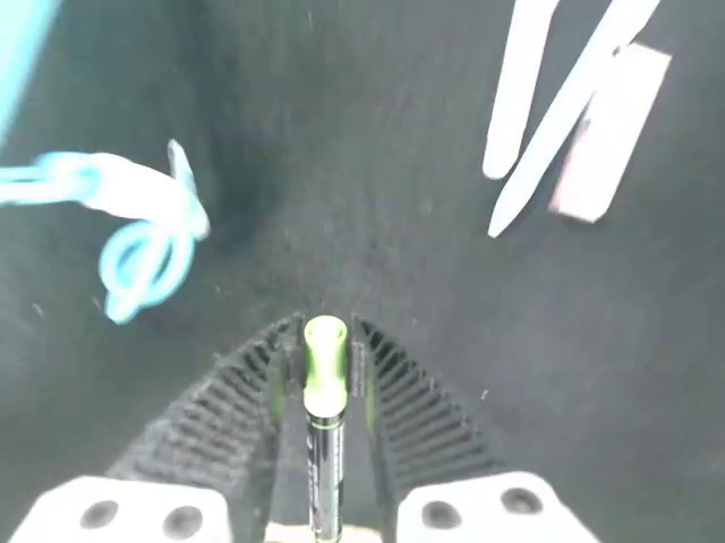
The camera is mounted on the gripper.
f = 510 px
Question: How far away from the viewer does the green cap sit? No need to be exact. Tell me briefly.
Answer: Estimated at 12 cm.

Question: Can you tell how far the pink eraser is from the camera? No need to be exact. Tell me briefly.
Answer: The depth is 20 cm.

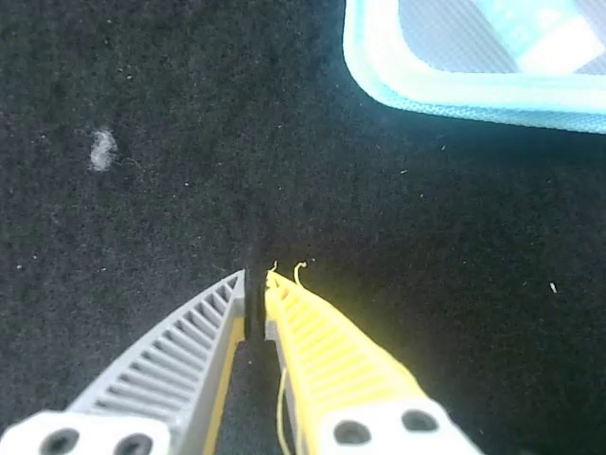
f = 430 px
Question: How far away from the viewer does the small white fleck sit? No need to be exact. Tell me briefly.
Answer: Estimated at 19 cm.

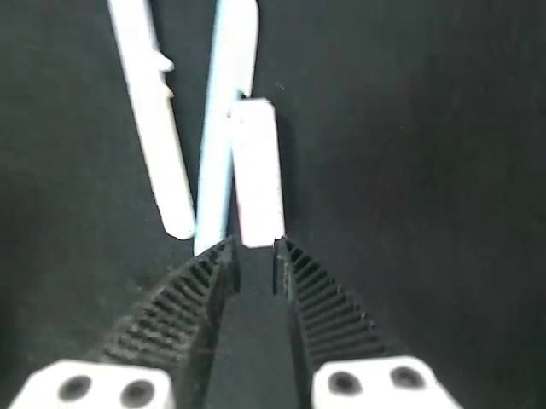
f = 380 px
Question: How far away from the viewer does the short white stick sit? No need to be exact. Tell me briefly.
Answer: Estimated at 15 cm.

